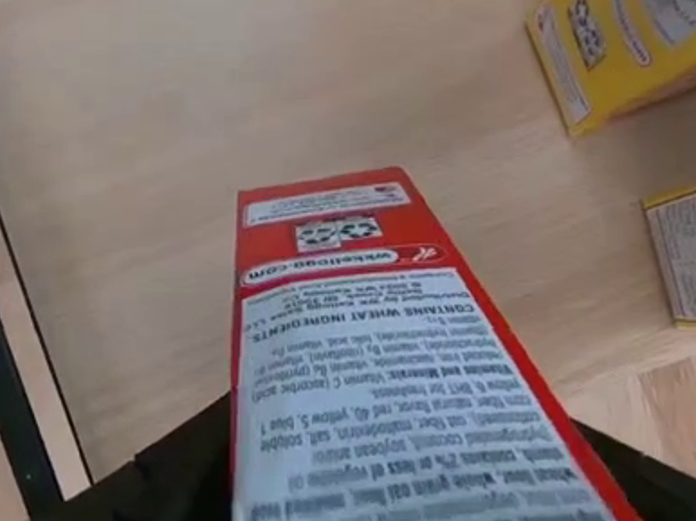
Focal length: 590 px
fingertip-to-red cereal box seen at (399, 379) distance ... 3 centimetres
